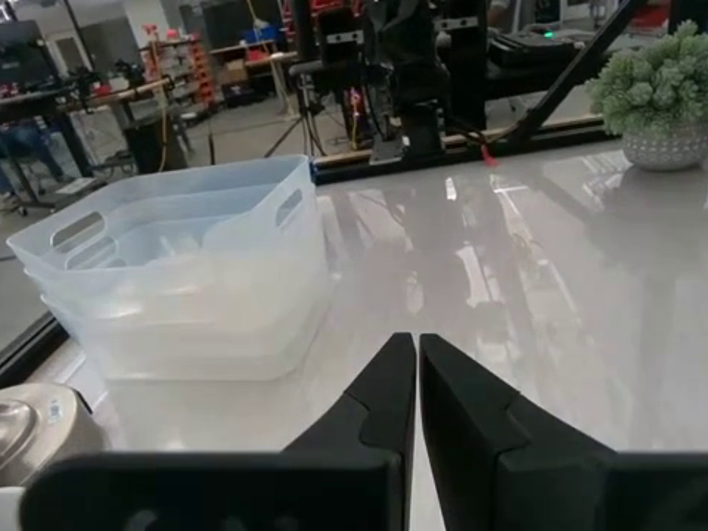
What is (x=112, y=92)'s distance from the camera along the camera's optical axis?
3619 millimetres

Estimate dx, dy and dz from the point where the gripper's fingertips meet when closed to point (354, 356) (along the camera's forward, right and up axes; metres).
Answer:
(0.283, -0.014, -0.054)

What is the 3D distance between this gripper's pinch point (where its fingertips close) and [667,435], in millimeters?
252

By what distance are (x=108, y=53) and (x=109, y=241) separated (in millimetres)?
4055

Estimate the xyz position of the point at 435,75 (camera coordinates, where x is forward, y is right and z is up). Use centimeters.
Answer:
(65.8, 11.4, 26.2)

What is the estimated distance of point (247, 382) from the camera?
15.44 inches

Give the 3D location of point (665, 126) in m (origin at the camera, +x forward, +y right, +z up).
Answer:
(0.509, 0.343, 0.154)

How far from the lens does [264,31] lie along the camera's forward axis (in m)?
4.088

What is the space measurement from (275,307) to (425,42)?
0.428 metres

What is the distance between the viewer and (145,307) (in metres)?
0.361

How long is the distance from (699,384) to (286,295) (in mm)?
297

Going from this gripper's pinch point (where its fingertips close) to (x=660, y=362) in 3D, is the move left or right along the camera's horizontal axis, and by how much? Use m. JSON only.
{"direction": "right", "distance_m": 0.198}

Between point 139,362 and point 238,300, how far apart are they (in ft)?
0.376

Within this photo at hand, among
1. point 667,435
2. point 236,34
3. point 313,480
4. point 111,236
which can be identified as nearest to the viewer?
point 313,480

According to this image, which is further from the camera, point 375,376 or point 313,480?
point 375,376

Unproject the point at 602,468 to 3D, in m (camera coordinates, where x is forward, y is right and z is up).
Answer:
(0.036, 0.019, -0.016)

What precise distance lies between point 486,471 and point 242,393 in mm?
347

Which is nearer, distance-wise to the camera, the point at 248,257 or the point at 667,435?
the point at 667,435

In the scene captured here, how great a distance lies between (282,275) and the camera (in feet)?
1.253

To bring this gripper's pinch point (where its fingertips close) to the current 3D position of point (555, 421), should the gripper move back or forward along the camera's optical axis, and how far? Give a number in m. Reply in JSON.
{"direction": "back", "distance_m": 0.044}

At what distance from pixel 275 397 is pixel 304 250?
123mm

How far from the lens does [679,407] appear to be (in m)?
0.287

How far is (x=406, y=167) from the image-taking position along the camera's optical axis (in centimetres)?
71.2

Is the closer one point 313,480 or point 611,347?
point 313,480

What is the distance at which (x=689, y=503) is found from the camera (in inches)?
1.36

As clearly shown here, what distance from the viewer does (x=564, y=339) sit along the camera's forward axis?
1.178 feet

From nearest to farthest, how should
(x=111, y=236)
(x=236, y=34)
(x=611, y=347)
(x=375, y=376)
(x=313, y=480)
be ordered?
(x=313, y=480) < (x=375, y=376) < (x=611, y=347) < (x=111, y=236) < (x=236, y=34)
